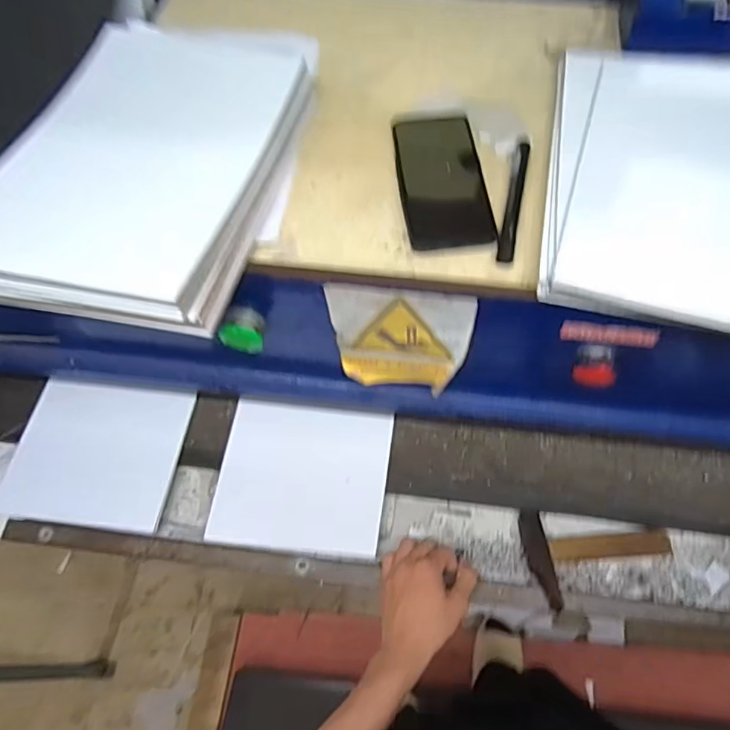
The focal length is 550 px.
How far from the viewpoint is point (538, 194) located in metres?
0.48

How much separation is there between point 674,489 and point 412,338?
1.296 ft

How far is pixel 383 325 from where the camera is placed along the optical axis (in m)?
0.50

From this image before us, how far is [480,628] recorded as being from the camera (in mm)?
1361

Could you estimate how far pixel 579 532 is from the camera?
633 mm

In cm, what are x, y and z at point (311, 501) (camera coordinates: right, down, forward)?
(-6.2, 16.7, 68.3)

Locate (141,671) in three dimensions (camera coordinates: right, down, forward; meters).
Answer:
(-0.574, 0.799, 1.514)

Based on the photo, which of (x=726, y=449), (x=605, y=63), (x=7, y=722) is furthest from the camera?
(x=7, y=722)

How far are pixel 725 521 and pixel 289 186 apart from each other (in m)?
0.62

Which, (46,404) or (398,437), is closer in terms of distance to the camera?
(398,437)

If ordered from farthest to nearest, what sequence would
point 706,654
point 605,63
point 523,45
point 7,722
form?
point 7,722
point 706,654
point 523,45
point 605,63

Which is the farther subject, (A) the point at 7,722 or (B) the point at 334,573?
(A) the point at 7,722

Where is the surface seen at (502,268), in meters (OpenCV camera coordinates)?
(0.116, -0.081, 0.450)

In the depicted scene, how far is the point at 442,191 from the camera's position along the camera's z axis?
0.49 m

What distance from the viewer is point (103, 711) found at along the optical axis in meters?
1.49

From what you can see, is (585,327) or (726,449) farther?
(726,449)

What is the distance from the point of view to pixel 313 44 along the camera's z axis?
1.963 feet

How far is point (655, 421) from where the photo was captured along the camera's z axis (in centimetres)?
56.2

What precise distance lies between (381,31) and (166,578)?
150.8 centimetres

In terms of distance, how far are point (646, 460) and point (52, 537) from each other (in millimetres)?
703

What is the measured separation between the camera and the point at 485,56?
0.57m

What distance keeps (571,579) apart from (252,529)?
0.38 meters

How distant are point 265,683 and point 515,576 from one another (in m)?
1.00
